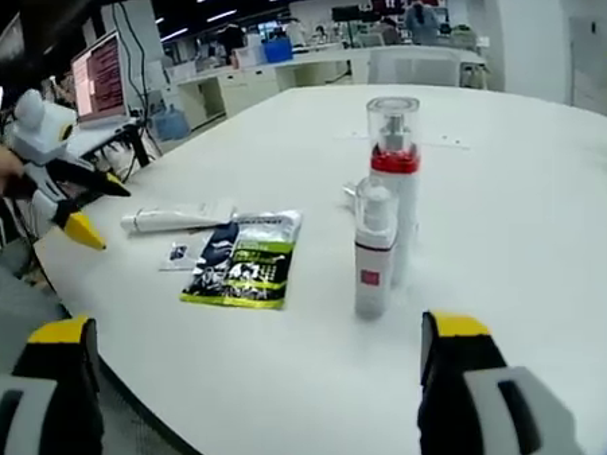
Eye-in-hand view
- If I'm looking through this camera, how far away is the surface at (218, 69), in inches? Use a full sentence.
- The surface at (218, 69) is at a depth of 119.2in.
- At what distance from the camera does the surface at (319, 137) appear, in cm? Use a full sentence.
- The surface at (319, 137) sits 60.1cm from the camera.
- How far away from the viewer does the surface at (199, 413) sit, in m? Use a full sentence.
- Measured from the camera, the surface at (199, 413) is 0.178m away.
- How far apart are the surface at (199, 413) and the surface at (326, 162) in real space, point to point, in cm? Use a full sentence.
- The direct distance between the surface at (199, 413) and the surface at (326, 162) works out to 43.3cm.
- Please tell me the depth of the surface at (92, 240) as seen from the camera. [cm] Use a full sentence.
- In this image, the depth of the surface at (92, 240) is roughly 23.0cm.
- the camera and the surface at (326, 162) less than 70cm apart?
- Yes.
